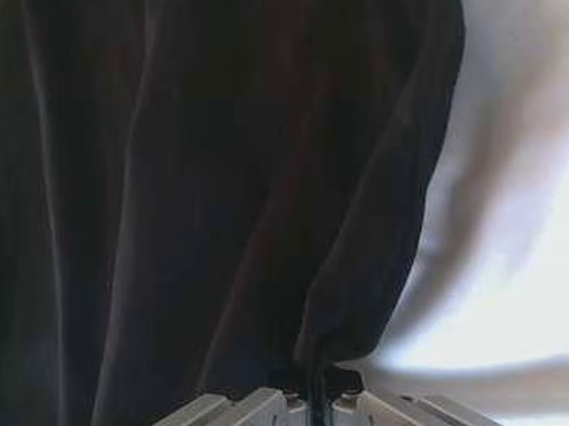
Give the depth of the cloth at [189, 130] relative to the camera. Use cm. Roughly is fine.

26 cm

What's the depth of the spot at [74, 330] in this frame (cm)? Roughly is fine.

30 cm

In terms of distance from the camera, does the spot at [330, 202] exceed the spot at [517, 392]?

yes

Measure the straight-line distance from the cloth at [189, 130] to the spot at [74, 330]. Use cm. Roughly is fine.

12 cm

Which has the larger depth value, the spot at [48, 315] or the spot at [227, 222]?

the spot at [48, 315]

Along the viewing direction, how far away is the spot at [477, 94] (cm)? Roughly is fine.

21 cm

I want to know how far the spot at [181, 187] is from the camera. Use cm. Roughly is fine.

25 cm

